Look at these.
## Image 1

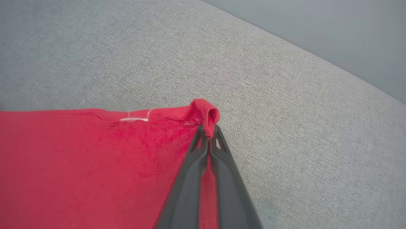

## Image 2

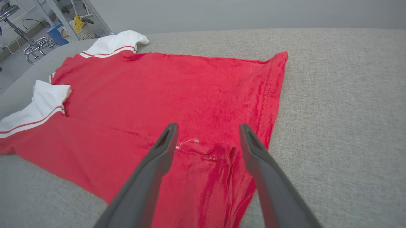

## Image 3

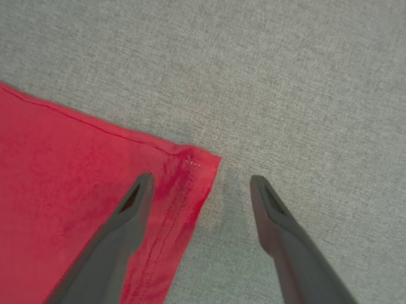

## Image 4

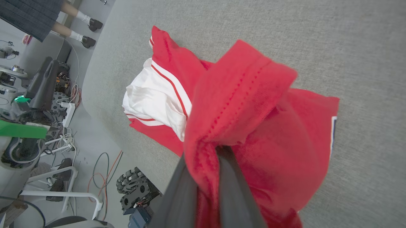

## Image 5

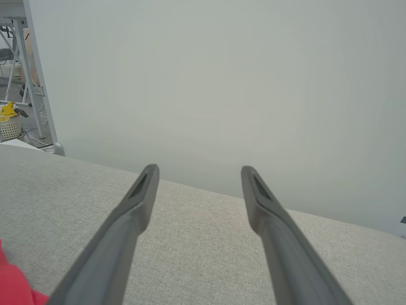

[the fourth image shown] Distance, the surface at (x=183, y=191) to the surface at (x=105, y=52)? 50.2cm
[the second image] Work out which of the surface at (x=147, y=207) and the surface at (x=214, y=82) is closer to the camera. the surface at (x=147, y=207)
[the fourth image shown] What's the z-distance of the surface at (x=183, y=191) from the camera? 6.1cm
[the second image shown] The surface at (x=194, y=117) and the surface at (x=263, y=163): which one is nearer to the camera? the surface at (x=263, y=163)
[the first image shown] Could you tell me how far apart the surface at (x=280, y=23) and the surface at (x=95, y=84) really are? 37.6cm
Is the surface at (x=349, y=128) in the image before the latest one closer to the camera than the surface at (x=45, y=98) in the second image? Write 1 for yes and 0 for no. 1
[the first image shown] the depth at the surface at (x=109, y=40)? 20.5cm
